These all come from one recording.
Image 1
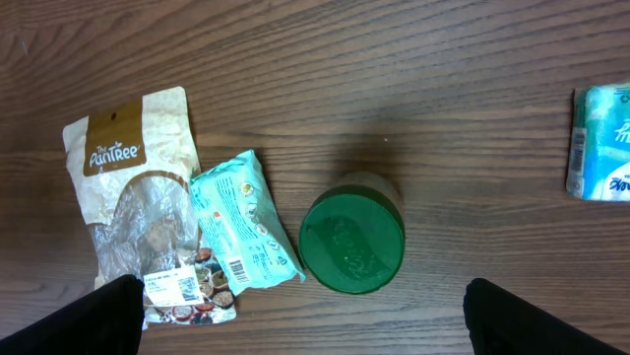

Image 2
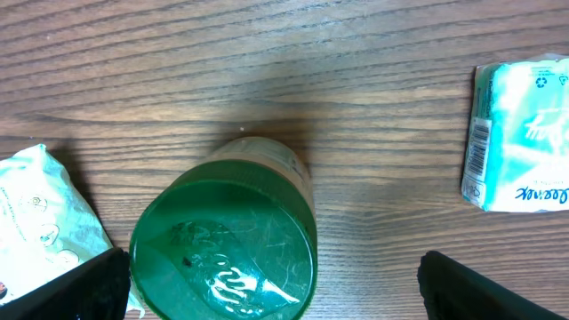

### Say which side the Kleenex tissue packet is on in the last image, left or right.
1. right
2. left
1.

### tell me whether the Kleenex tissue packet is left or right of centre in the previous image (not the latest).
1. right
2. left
1.

